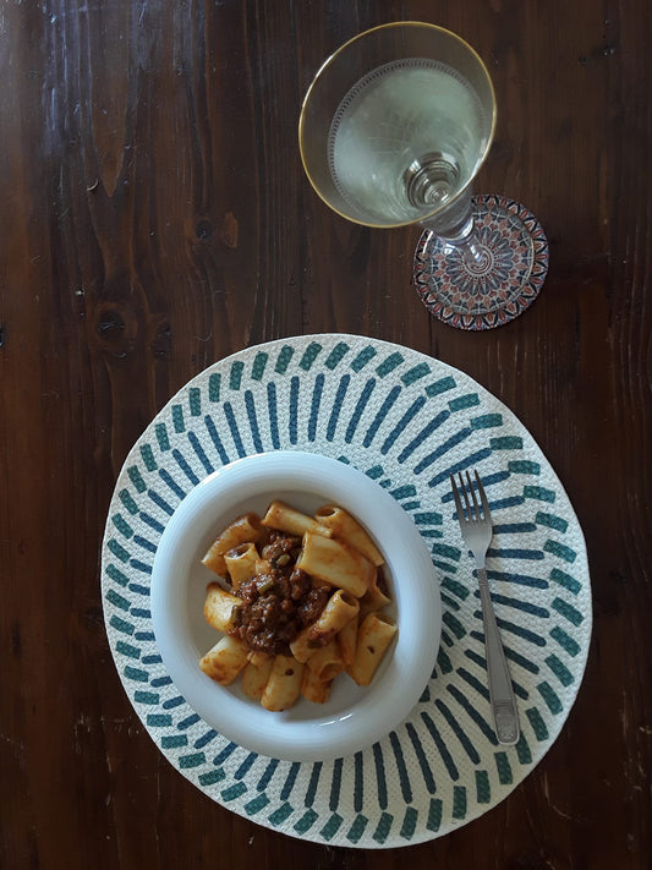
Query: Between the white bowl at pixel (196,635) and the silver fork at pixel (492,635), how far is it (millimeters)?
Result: 214
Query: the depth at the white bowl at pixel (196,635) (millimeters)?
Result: 868
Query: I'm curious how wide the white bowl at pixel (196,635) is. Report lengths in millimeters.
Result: 220
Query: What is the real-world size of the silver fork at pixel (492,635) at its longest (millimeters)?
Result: 195
